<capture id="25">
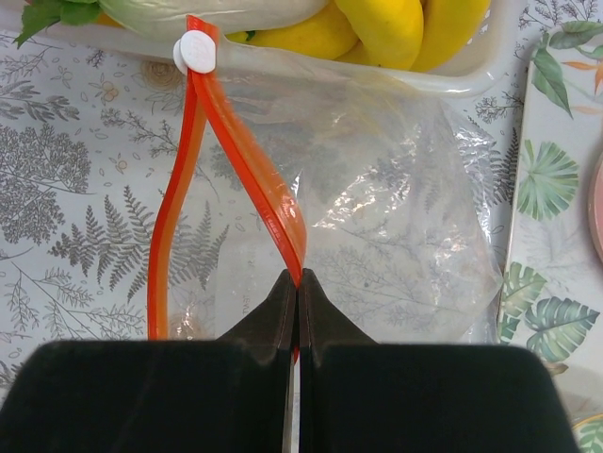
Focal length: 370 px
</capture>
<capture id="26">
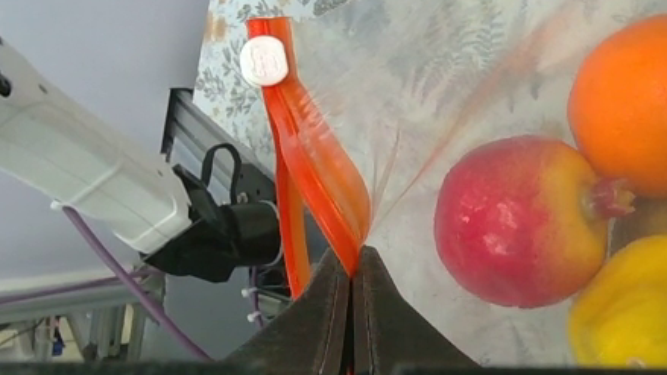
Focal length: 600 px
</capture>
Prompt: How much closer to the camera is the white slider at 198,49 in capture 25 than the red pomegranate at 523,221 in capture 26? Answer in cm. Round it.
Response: 11 centimeters.

